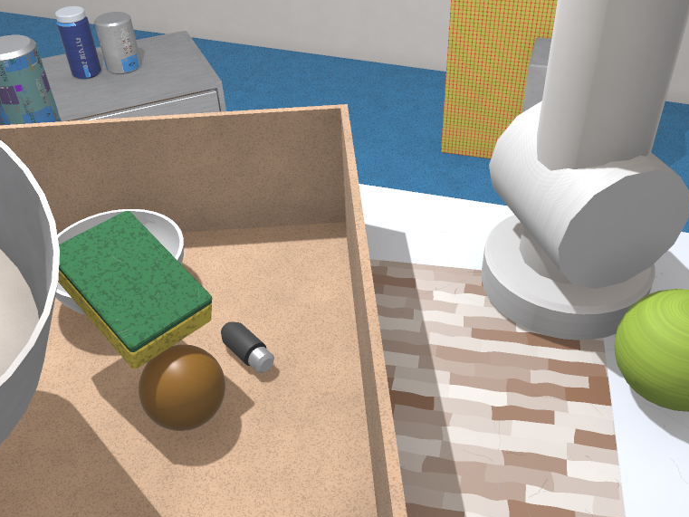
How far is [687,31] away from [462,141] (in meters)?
0.875

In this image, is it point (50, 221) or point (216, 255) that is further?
point (216, 255)

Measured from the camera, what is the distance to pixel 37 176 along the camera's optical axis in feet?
1.958

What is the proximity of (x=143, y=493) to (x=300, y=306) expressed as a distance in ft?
0.618

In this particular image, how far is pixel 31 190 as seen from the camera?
1.228 feet

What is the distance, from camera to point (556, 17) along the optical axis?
1.452ft

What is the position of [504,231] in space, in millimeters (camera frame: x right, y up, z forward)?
(132, 22, 581)

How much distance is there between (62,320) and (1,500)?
0.159 metres

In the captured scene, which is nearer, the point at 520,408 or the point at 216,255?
the point at 520,408

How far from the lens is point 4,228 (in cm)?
43.6

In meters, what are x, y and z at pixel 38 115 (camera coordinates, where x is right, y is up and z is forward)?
(-0.301, 0.141, 0.689)

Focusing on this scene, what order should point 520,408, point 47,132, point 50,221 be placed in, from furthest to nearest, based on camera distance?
point 47,132 > point 520,408 > point 50,221

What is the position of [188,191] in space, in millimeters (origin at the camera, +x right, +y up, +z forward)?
(-137, 59, 617)

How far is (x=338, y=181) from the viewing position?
621 millimetres

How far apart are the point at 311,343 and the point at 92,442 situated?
168mm

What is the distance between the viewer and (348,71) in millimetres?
2823

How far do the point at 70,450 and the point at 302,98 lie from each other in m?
2.310

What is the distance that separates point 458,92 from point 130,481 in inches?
75.29

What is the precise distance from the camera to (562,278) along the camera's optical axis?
528 millimetres

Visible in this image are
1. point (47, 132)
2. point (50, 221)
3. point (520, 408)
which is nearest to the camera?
point (50, 221)

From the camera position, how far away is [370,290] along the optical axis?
1.335 ft

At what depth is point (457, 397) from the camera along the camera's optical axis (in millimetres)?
496

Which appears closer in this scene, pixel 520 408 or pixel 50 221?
pixel 50 221
